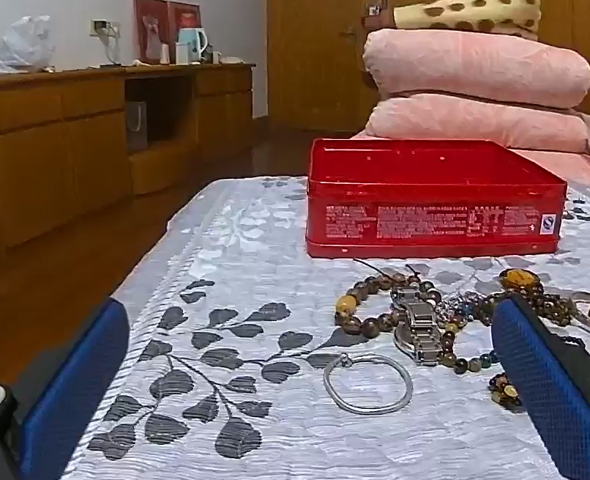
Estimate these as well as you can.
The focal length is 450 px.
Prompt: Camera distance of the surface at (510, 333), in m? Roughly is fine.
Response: about 0.10 m

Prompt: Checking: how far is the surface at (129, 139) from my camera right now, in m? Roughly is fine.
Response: about 1.99 m

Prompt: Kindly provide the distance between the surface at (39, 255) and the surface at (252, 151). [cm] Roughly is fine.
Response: about 192 cm

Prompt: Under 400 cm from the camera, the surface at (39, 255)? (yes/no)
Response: yes

